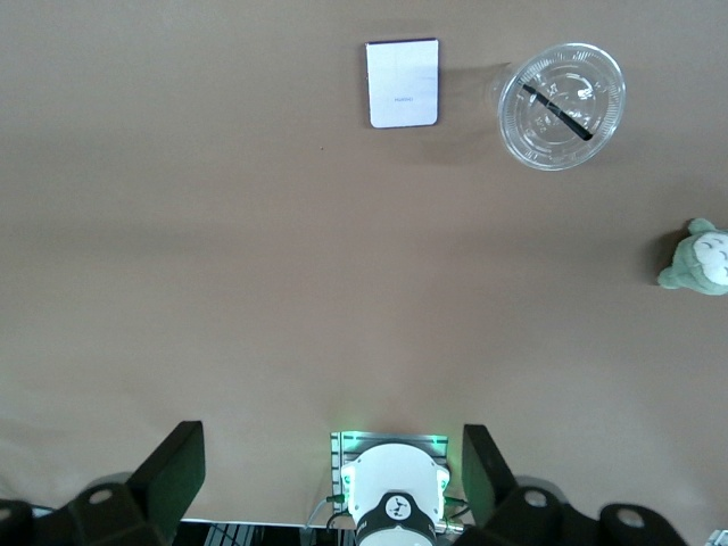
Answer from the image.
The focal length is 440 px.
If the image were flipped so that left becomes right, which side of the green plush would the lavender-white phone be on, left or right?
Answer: Right.
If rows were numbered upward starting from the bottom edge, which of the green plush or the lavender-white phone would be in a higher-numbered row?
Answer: The lavender-white phone.
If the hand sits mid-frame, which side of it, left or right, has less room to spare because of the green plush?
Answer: Right.
